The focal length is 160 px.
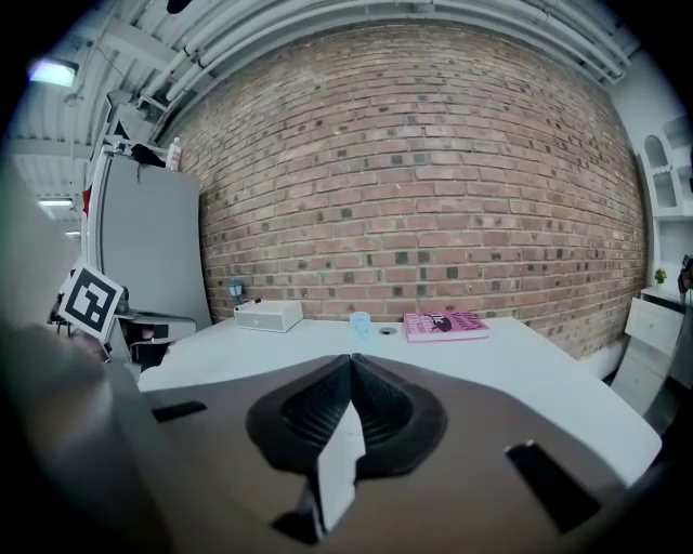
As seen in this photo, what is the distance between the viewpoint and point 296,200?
1.959 ft

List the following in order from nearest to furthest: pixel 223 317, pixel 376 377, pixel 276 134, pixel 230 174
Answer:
pixel 376 377, pixel 276 134, pixel 230 174, pixel 223 317

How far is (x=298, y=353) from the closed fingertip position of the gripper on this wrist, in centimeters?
37.3

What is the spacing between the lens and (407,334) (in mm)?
440

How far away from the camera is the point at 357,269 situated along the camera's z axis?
589mm

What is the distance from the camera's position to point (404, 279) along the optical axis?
559 mm

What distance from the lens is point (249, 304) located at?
61.9cm

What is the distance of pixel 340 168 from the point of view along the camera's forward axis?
542mm

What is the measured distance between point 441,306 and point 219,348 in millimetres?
763

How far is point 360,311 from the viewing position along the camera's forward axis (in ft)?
1.999

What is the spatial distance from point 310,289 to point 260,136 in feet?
2.552

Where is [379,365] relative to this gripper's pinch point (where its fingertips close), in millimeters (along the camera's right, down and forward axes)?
(24, 1, -15)

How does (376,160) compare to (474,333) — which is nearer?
(474,333)

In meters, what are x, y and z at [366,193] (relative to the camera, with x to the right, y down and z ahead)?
(0.052, -0.293, 0.539)

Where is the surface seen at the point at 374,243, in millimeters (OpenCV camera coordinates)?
(78, -112, 563)

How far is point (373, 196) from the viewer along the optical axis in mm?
537

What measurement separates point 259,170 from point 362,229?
560 mm

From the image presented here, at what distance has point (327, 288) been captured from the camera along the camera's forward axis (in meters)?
0.624

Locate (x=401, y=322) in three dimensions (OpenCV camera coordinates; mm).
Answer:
(176, 167, 557)

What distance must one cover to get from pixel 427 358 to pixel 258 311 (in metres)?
0.573

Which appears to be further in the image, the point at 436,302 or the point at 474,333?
the point at 436,302

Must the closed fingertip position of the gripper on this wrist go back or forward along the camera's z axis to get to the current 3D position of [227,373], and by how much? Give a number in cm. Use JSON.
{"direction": "forward", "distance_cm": 20.1}

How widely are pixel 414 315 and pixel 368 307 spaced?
0.544ft

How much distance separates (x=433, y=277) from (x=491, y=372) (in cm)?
34.7

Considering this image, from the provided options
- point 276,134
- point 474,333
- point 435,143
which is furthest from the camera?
point 276,134

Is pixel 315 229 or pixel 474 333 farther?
pixel 315 229

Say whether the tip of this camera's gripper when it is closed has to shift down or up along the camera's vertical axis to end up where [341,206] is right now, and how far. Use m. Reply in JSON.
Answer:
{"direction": "up", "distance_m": 0.307}
